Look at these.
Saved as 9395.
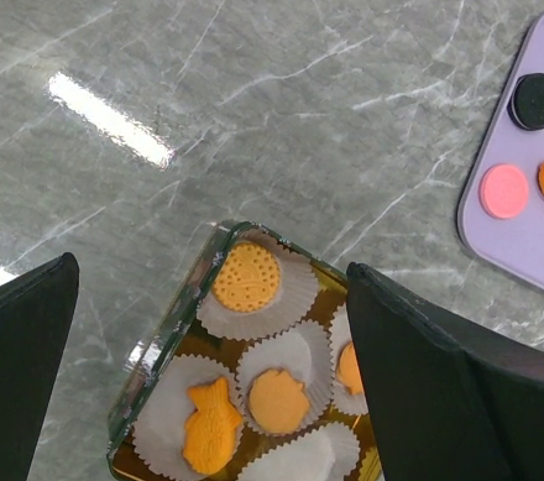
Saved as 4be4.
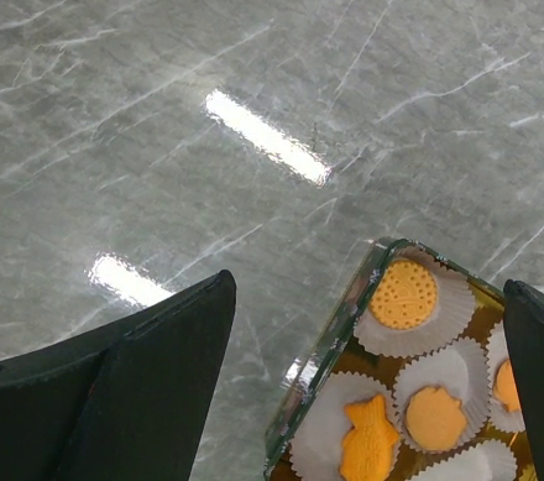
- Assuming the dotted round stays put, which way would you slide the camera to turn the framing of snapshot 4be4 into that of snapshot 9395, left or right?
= right
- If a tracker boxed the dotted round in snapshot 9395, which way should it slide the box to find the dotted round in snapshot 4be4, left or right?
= right
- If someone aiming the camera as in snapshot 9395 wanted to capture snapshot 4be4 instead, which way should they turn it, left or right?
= left
